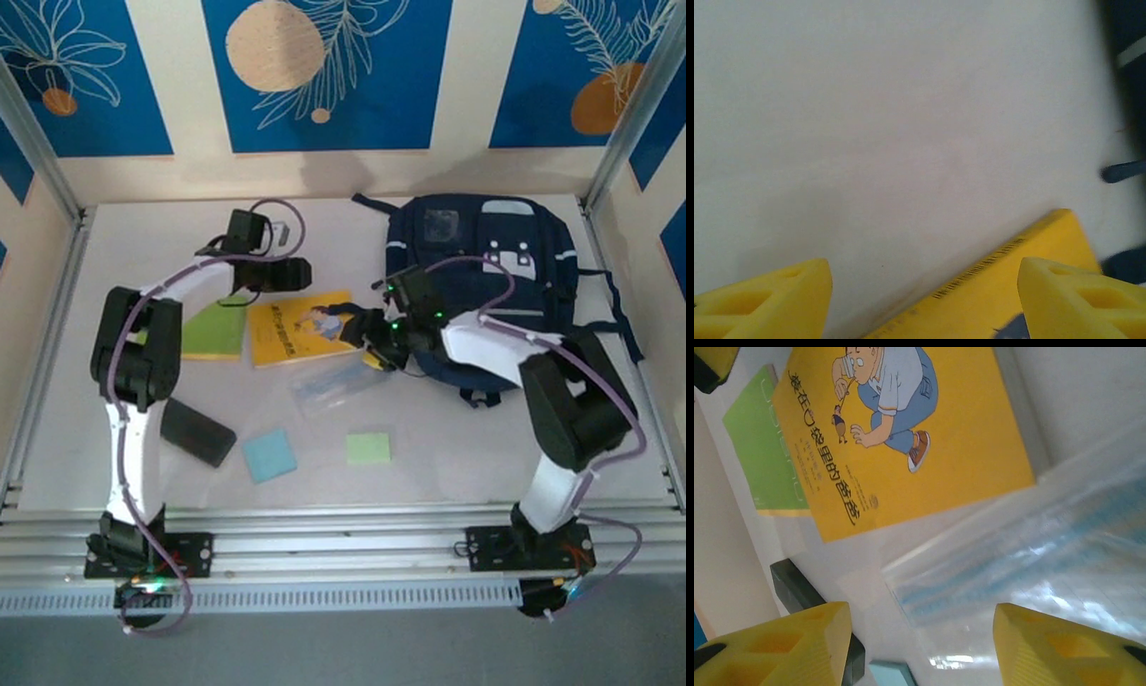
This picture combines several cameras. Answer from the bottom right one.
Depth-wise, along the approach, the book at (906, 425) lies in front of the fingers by 8.3 cm.
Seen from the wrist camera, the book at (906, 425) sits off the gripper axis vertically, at 5.0 cm up.
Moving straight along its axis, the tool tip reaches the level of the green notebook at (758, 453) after 28.1 cm.
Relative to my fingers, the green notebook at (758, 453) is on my left.
